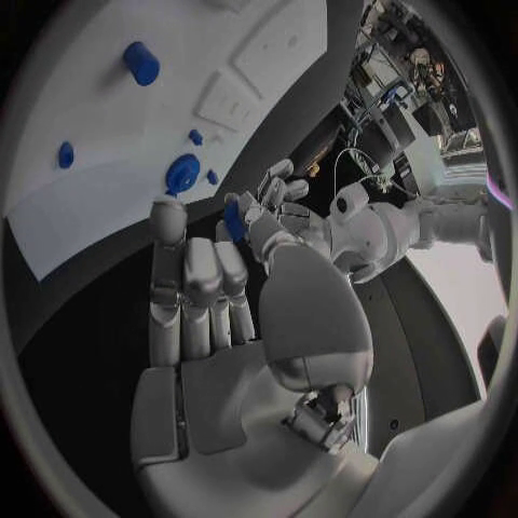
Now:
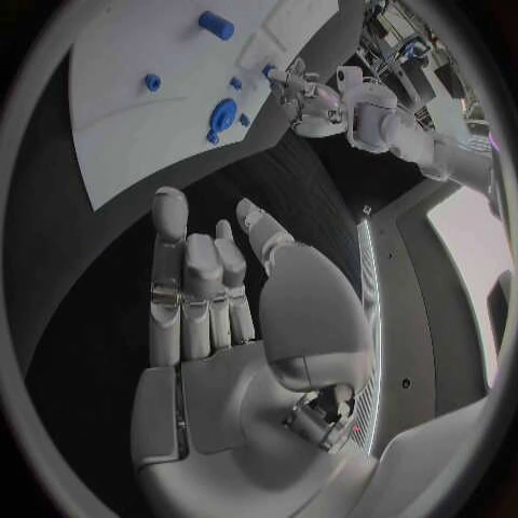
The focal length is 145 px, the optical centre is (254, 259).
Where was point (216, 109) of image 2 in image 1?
[172, 168]
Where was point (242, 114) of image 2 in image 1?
[209, 171]
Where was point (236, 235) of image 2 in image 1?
hidden
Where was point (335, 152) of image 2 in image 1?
[314, 201]
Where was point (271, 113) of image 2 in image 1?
[247, 167]
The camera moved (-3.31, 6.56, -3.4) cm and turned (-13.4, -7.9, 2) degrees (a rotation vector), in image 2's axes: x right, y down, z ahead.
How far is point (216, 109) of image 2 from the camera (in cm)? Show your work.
Match in image 1: (172, 168)
Lens distortion: too large to triangulate
Depth ≈ 19.2 cm
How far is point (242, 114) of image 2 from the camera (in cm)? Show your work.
Match in image 1: (209, 171)
Lens distortion: too large to triangulate
Depth ≈ 26.4 cm
